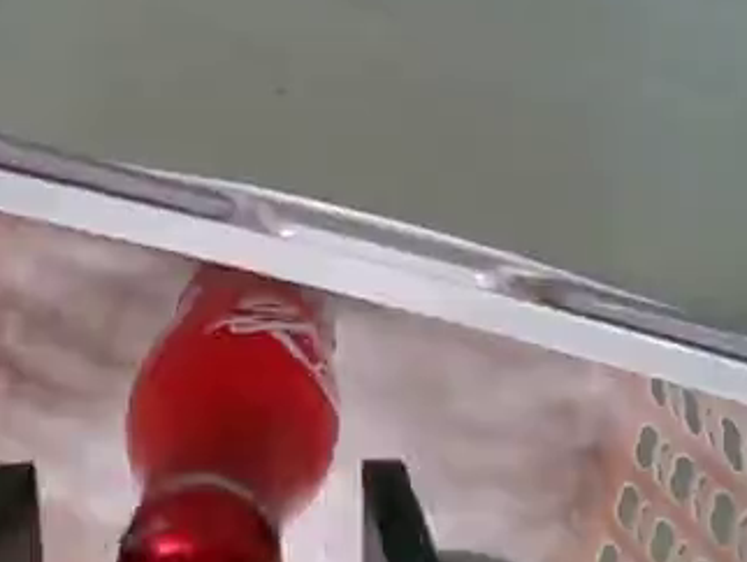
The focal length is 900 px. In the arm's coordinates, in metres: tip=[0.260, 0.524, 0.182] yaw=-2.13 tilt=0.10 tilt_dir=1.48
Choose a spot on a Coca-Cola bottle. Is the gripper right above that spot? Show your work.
Coca-Cola bottle: at (219, 451)
Going straight down, the gripper lands at: (211, 473)
Error right in the image: about -0.001 m
Error up in the image: about -0.004 m
Image right, in the arm's axes = (cos(yaw), sin(yaw)) = (cos(-2.13), sin(-2.13)) = (-0.531, -0.848)
Image up, in the arm's axes = (-sin(yaw), cos(yaw)) = (0.848, -0.531)
Move = error right * image right + error up * image up = -0.001 * (-0.531, -0.848) + (-0.004) * (0.848, -0.531) = (-0.003, 0.003) m
Goal = tip + move = (0.260, 0.524) + (-0.003, 0.003) = (0.257, 0.527) m
Distance to move = sqrt((-0.003)^2 + 0.003^2) = 0.004 m
Lined up (within 0.02 m)? 0.004 < 0.02, so yes
